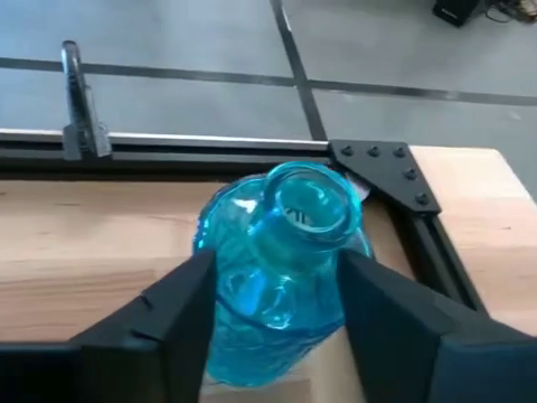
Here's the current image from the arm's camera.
To grasp the corner bracket near (389, 168), the jaws have to slide right.
The distance from the camera to the corner bracket near (389, 168) is 24.4 centimetres.
Relative to where the gripper currently aims, the teal-blue vase near (284, 252) lies 0.1 centimetres right and 0.6 centimetres up.
